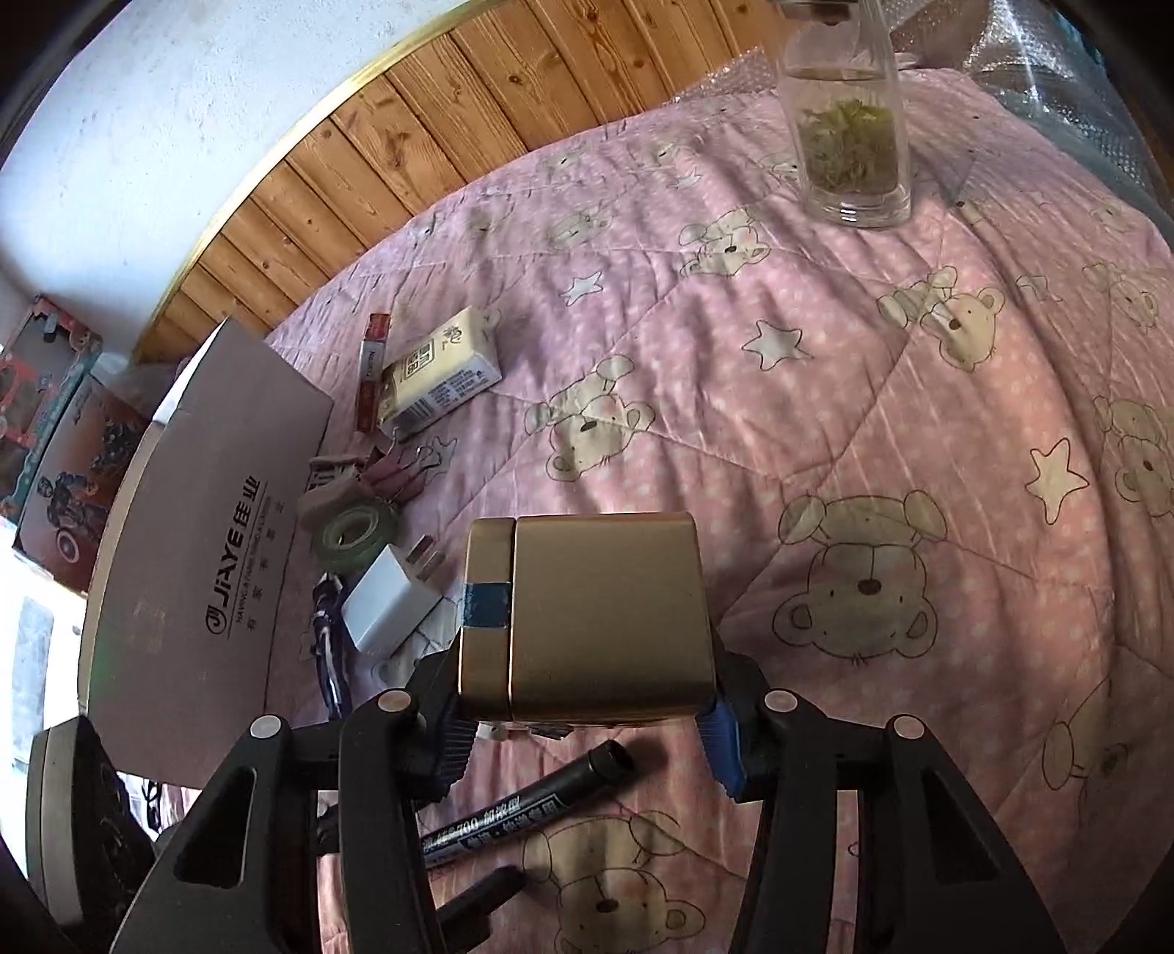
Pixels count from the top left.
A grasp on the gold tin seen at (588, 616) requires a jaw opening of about 5.0 cm.
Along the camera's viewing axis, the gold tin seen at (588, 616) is 8.8 cm out.
